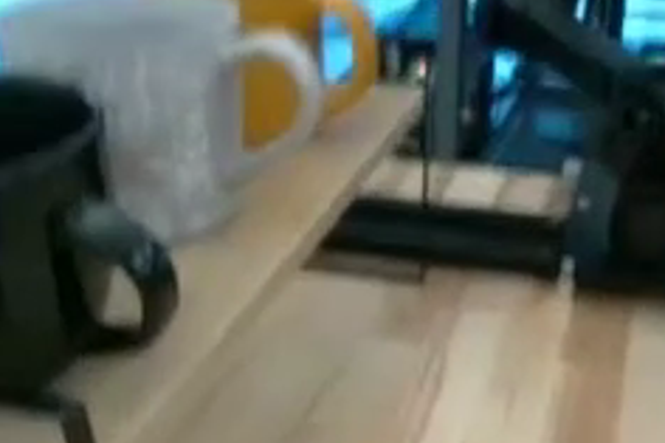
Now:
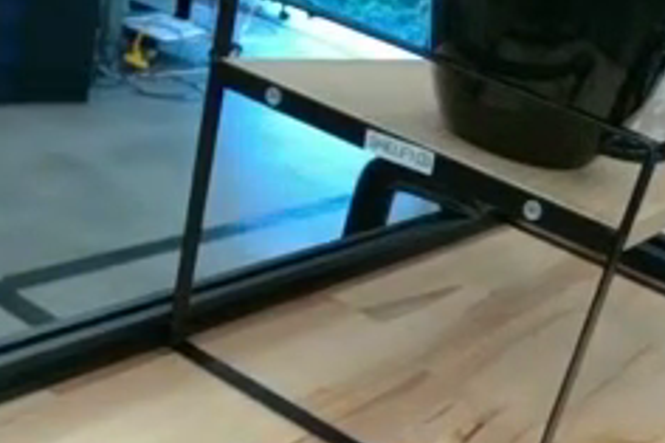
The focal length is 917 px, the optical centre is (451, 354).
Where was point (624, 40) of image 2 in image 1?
[15, 259]
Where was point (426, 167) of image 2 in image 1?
out of view
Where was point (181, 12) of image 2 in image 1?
out of view
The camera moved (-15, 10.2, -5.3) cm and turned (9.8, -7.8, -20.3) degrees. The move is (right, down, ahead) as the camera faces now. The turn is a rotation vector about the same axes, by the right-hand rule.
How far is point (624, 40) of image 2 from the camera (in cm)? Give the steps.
In image 1: (15, 259)
Lens distortion: small
Without the rotation = (15, 259) rotated by (-9.8, 7.8, 20.3) degrees = (191, 299)
Parallax in x = 191 − 624 = -433 px
Pixels from centre = 191 − 451 = -260 px
Depth = (focal length × move right − pixels from centre × move ahead) ÷ parallax = (917 × (-15) − (-260) × (-5.3)) ÷ (-433) = (-13755 − 1378) ÷ (-433) = -15133 ÷ (-433) = 34.9 cm
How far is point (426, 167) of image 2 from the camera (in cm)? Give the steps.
In image 1: out of view, so can't triangulate
Estimated depth ≈ 36.5 cm
